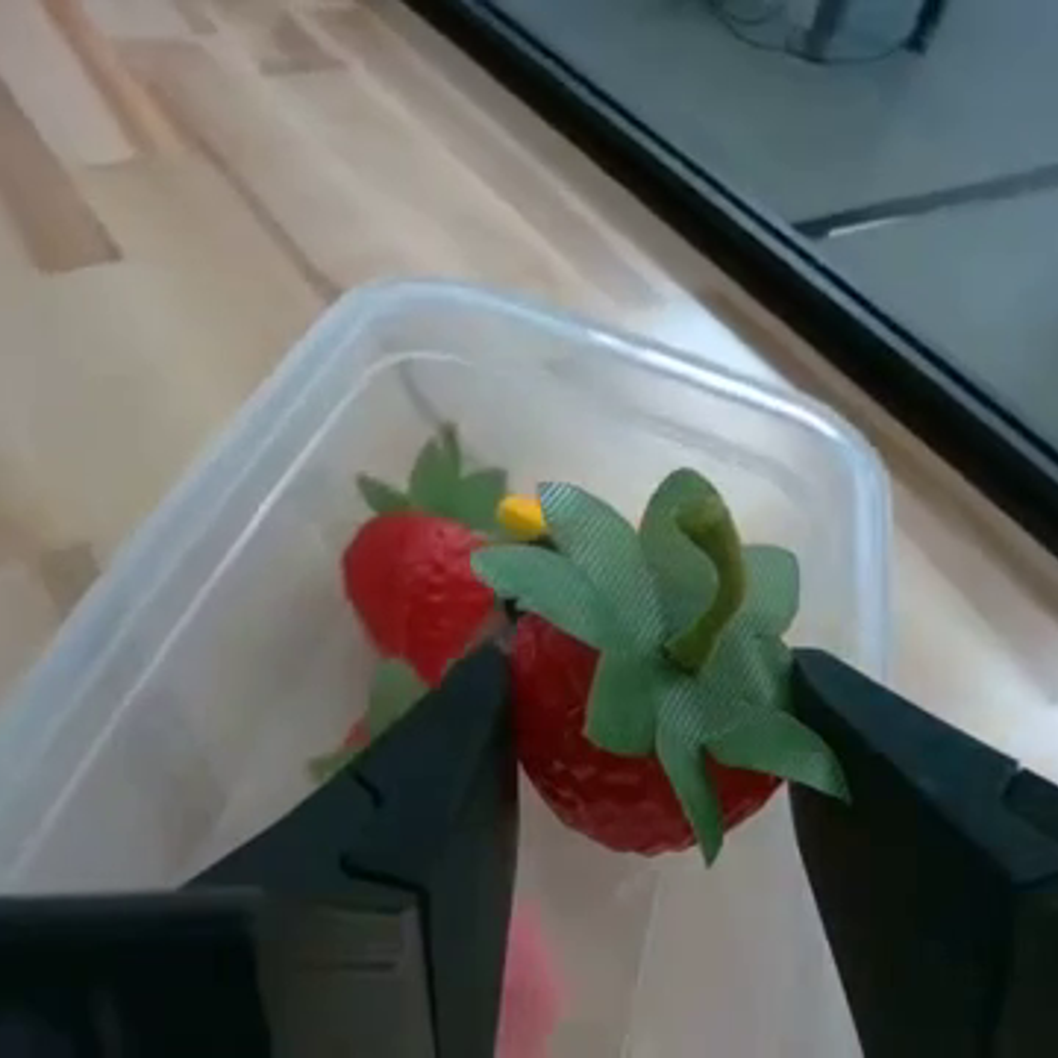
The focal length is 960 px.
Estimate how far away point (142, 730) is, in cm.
18.2
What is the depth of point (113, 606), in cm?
13.9
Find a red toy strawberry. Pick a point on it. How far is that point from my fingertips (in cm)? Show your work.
Where the fingertips would meet: at (675, 684), depth ≈ 10.9 cm
Red toy strawberry: at (662, 739), depth ≈ 8.7 cm
Ahead = object depth − fingertip depth = 8.7 − 10.9 = -2.2 cm
Right of the fingertips ≈ -0.3 cm
Down from the fingertips ≈ 0.1 cm
Straight-line distance = √(ahead² + right² + down²) = √((-2.2)² + (-0.3)² + 0.1²) = 2.2 cm
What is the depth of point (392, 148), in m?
0.350
